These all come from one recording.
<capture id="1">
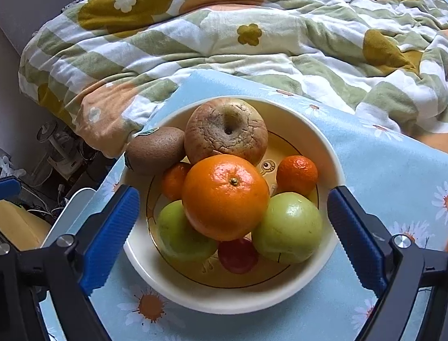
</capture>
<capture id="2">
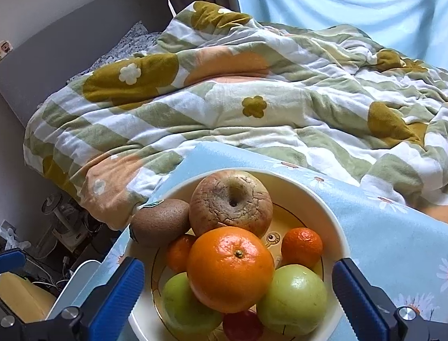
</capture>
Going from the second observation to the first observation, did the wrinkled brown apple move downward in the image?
No.

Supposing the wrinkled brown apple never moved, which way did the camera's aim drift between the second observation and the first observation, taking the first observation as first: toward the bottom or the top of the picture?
The top.

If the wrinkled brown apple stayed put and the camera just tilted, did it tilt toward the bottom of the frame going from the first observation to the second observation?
No.

